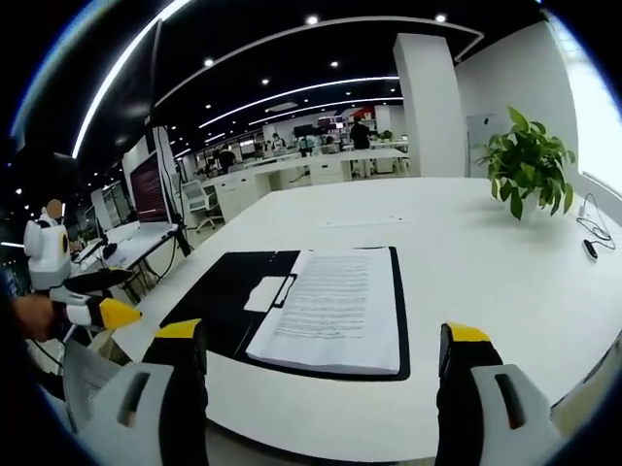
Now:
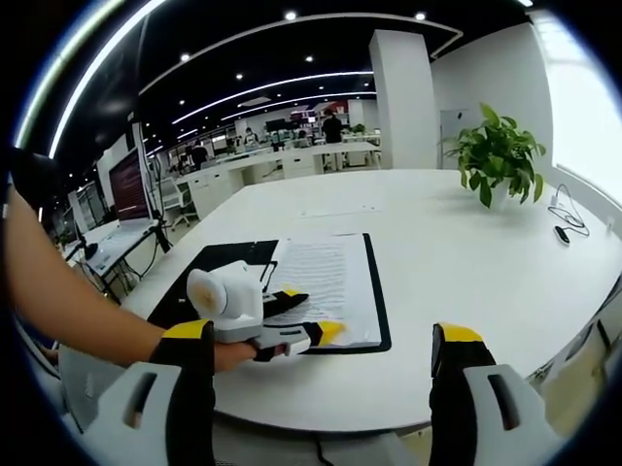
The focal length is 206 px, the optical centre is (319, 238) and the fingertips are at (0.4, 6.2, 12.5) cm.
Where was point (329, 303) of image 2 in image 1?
[348, 322]
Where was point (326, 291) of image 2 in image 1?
[345, 309]
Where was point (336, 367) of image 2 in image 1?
[350, 393]
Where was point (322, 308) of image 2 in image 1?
[339, 327]
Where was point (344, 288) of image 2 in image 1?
[365, 307]
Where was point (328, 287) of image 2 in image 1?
[348, 305]
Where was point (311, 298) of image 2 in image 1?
[329, 316]
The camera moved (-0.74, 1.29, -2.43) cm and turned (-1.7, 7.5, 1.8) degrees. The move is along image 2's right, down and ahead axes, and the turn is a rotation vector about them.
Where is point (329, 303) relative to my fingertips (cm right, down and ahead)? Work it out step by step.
Same point in image 1: (348, 322)
Lens distortion: too large to triangulate
Depth by eye ≈ 31.7 cm
Right of the camera ≈ 1.7 cm
Down from the camera ≈ 10.4 cm
From the fingertips = (right, down, depth) - fingertips = (1.7, 10.4, 31.7) - (0.4, 6.2, 12.5) = (1.3, 4.2, 19.2) cm
Between the fingers? no
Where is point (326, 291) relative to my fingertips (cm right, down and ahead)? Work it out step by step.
Same point in image 1: (345, 309)
Lens distortion: too large to triangulate
Depth by eye ≈ 34.3 cm
Right of the camera ≈ 1.2 cm
Down from the camera ≈ 9.2 cm
From the fingertips = (right, down, depth) - fingertips = (1.2, 9.2, 34.3) - (0.4, 6.2, 12.5) = (0.8, 3.0, 21.8) cm
Between the fingers? no
